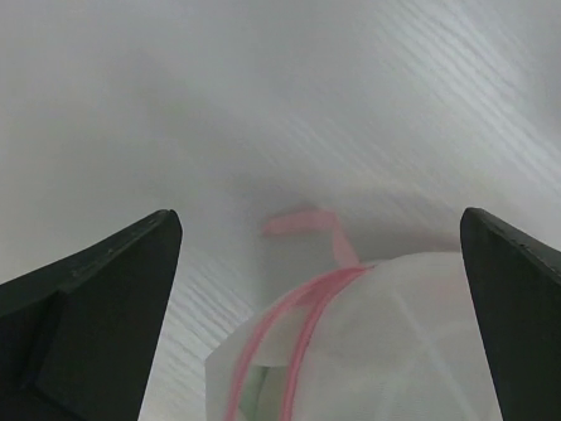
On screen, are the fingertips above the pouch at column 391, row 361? yes
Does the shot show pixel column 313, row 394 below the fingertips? yes
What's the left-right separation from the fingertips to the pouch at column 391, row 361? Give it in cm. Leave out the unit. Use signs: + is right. 2.9
